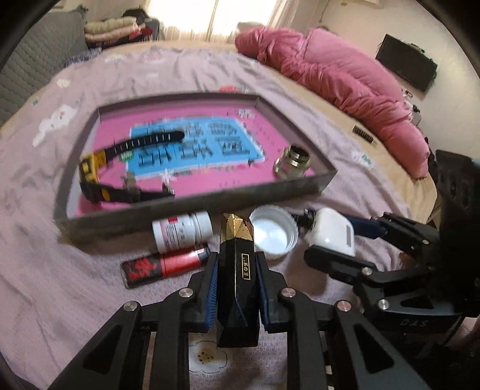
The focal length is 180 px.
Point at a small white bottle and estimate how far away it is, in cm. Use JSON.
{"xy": [179, 232], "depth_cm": 13.5}
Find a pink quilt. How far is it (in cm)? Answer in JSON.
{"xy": [320, 61], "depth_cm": 60.7}
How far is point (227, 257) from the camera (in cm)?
10.4
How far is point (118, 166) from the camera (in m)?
0.173
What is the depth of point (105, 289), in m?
0.106
